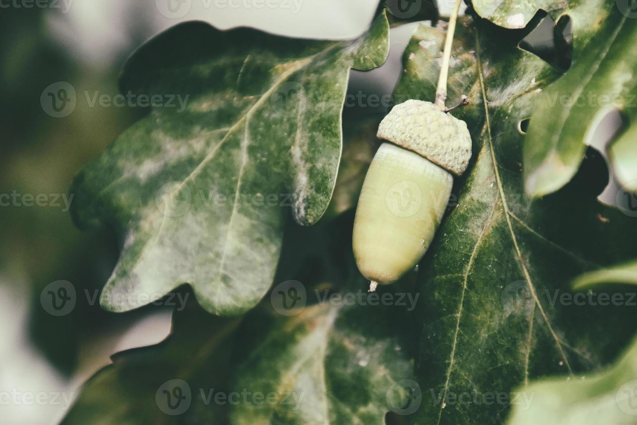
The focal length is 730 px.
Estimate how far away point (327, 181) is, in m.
0.113
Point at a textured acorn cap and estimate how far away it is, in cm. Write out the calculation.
Location: (429, 134)
Edge pixels: (388, 113), (471, 155)
Size in pixels = √((471 - 388)² + (155 - 113)²) = 93 px
Actual size ≈ 1.4 cm
Distance = focal length × actual size / size in pixels = 730 × 1.4 / 93 = 11.0 cm
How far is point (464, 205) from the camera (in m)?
0.114
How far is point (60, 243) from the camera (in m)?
0.167
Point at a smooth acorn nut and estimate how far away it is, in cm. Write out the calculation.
Location: (407, 189)
Edge pixels: (370, 290), (436, 106)
Size in pixels = √((436 - 370)² + (290 - 106)²) = 195 px
Actual size ≈ 2.9 cm
Distance = focal length × actual size / size in pixels = 730 × 2.9 / 195 = 10.9 cm
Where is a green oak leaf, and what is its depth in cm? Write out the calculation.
Location: (222, 160)
Edge pixels: (107, 308), (379, 14)
Size in pixels = √((379 - 107)² + (308 - 14)²) = 401 px
Actual size ≈ 6.9 cm
Distance = focal length × actual size / size in pixels = 730 × 6.9 / 401 = 12.6 cm
